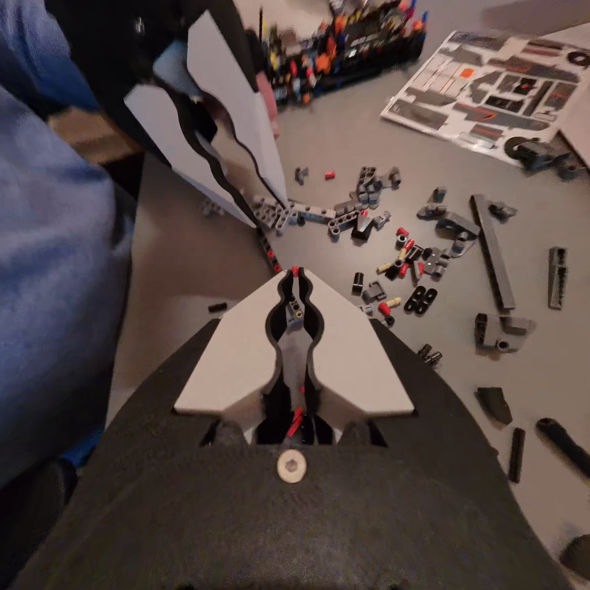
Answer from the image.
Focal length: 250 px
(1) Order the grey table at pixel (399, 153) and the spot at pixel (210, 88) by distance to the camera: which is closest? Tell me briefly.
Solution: Looks like the spot at pixel (210, 88).
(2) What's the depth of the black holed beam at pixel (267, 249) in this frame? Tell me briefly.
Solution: That's 23.2 centimeters.
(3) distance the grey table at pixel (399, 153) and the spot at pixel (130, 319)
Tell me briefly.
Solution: Roughly 30.9 centimeters in a straight line.
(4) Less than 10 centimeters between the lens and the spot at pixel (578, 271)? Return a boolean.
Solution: False
